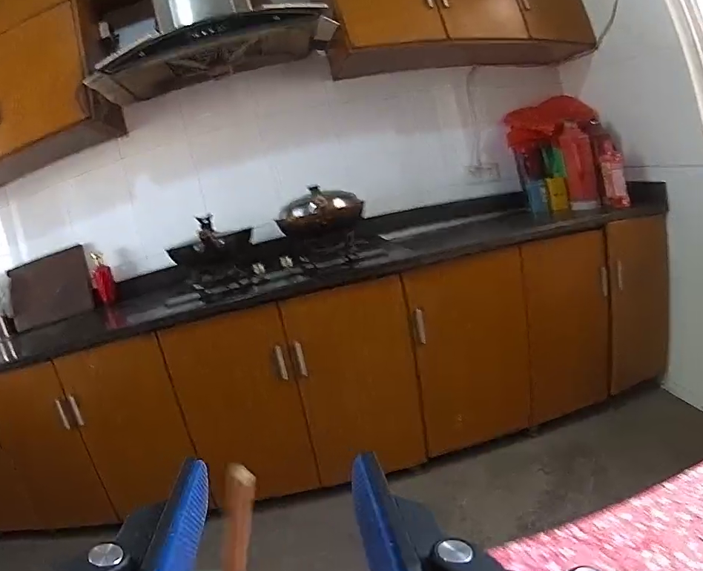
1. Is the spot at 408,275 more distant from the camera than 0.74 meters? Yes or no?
Yes
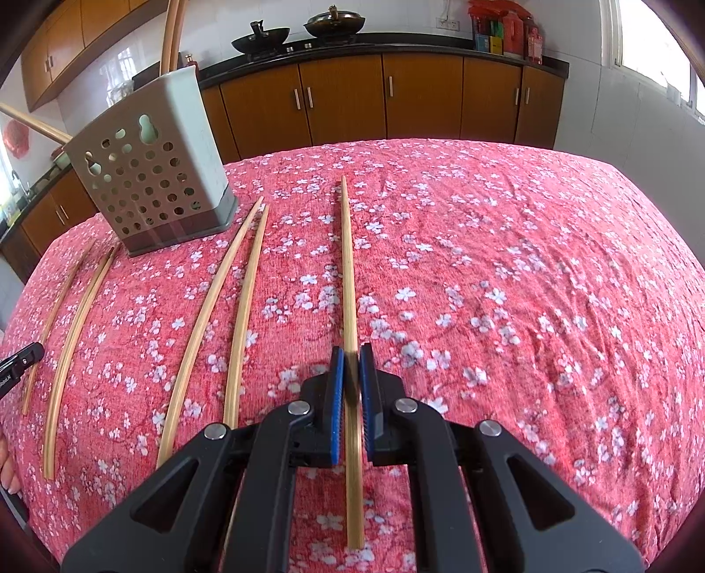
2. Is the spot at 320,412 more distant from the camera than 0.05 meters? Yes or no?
Yes
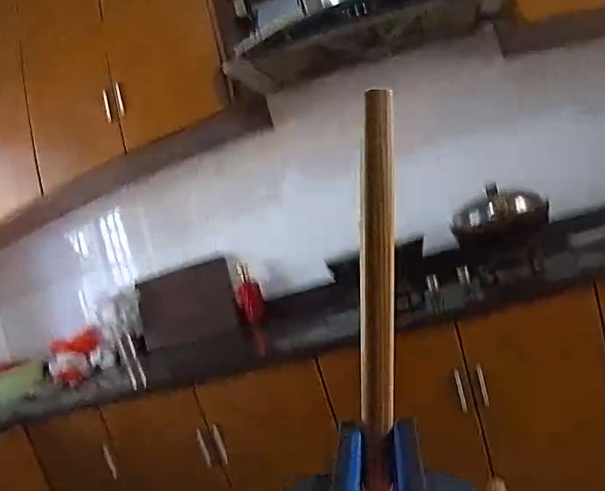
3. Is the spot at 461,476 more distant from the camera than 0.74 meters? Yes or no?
Yes
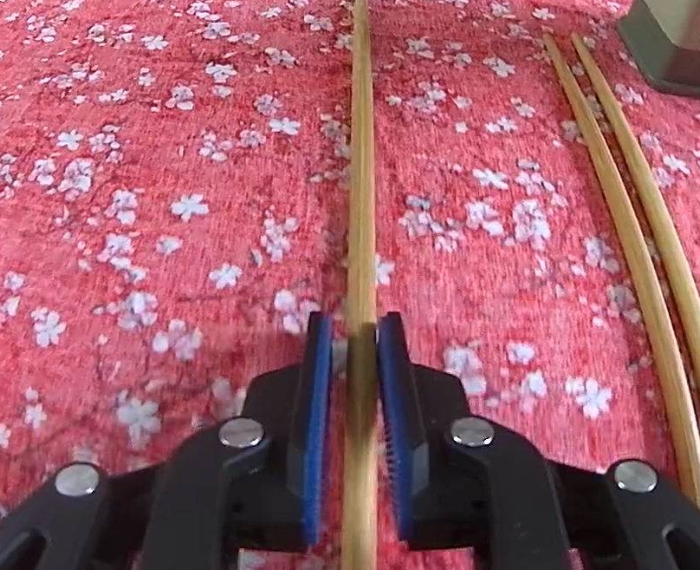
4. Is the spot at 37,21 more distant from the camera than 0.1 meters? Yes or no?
Yes
